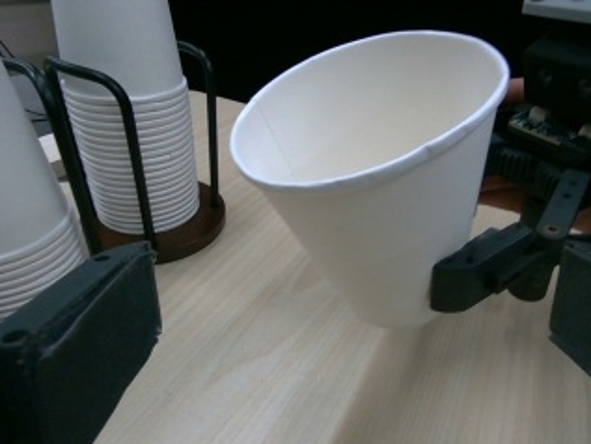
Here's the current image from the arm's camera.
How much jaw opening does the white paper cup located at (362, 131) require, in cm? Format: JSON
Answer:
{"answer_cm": 7.7}
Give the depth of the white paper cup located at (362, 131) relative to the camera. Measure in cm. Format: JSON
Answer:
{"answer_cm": 15.5}
